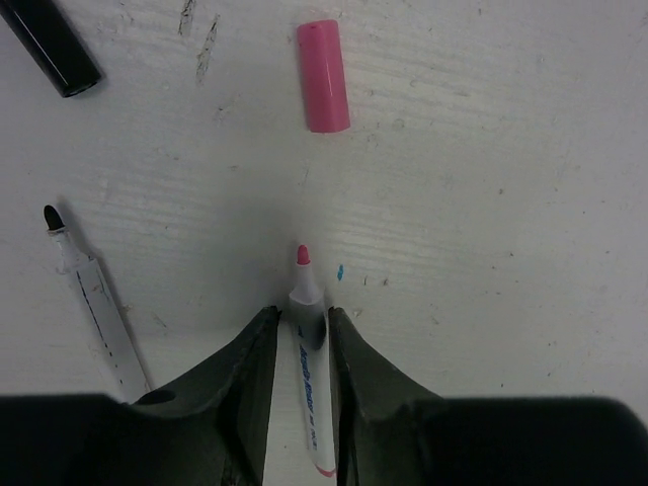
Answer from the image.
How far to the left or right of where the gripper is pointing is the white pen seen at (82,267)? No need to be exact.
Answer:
7 cm left.
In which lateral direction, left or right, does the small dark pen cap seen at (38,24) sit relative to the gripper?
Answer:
Left.
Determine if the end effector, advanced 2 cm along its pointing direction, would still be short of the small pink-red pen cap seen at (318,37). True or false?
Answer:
True.
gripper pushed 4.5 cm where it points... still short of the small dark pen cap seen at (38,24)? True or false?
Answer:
False.
